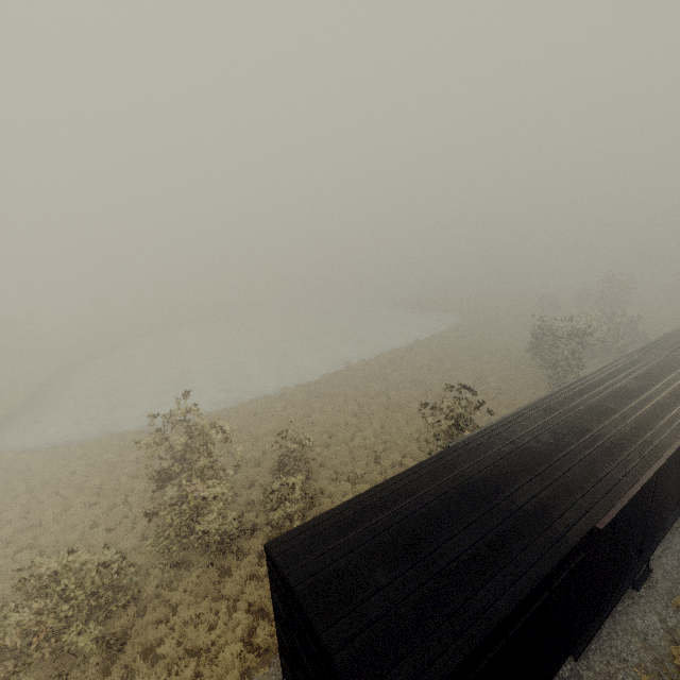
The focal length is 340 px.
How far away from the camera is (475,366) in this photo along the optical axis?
29.8 metres

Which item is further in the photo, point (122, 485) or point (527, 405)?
point (122, 485)

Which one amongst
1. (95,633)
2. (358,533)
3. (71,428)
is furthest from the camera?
(71,428)

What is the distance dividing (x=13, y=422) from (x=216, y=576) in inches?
936

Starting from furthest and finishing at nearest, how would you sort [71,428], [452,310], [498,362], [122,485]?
[452,310] → [498,362] → [71,428] → [122,485]

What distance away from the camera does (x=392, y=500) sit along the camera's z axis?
739 cm

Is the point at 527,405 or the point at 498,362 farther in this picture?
the point at 498,362

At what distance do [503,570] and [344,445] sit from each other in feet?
43.4

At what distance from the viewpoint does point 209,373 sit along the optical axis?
110 ft

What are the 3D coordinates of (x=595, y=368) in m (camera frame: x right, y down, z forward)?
(20.60, 2.27, 27.41)

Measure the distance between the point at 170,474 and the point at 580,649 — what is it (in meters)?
13.1

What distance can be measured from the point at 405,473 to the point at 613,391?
8.55 metres

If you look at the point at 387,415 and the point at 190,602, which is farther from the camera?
the point at 387,415

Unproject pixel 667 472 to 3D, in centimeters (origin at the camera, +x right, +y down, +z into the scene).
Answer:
(914, 369, 948)

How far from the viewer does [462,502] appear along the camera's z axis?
7.11 metres

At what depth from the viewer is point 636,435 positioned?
366 inches

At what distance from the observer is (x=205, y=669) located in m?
8.99

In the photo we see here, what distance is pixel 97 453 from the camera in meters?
19.3

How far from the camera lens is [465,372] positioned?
28953mm

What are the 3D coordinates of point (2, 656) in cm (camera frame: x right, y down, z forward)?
(-846, 792, 852)
